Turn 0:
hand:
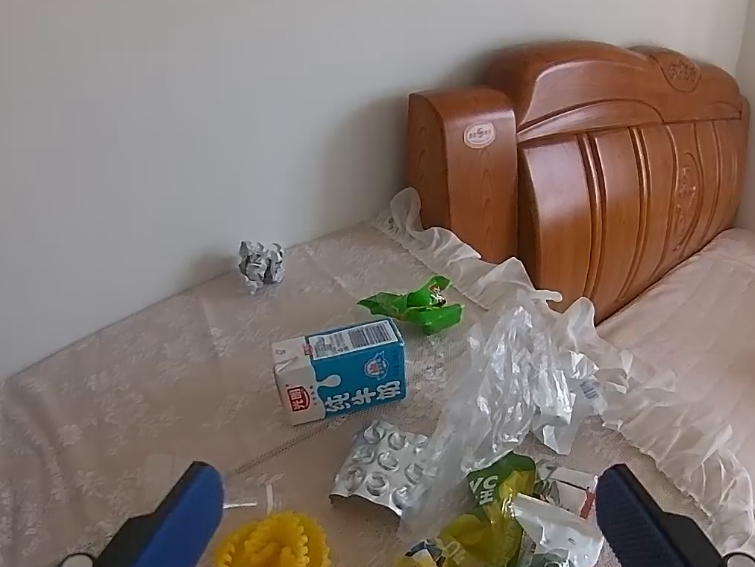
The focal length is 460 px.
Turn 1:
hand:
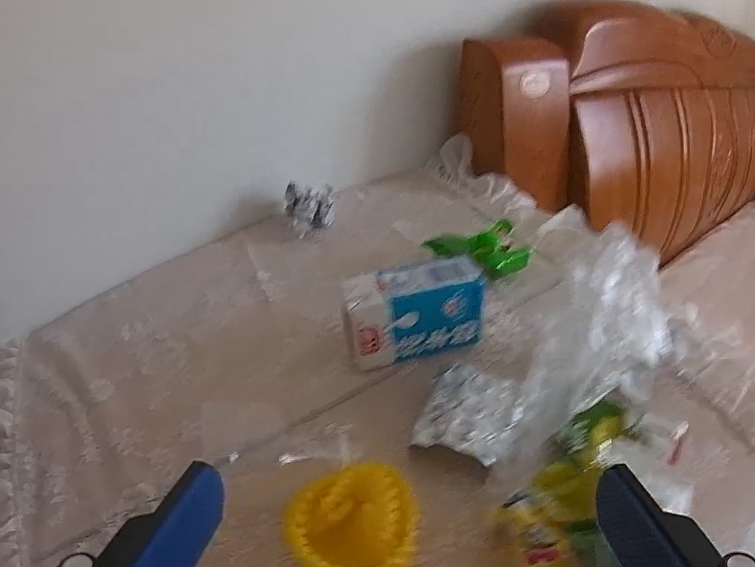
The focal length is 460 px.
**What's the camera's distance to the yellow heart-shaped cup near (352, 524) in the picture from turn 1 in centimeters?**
26

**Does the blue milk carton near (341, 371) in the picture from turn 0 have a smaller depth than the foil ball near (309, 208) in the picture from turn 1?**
Yes.

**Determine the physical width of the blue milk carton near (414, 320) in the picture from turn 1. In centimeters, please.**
7

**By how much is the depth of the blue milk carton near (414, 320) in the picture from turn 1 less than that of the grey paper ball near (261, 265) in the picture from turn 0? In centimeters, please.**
18

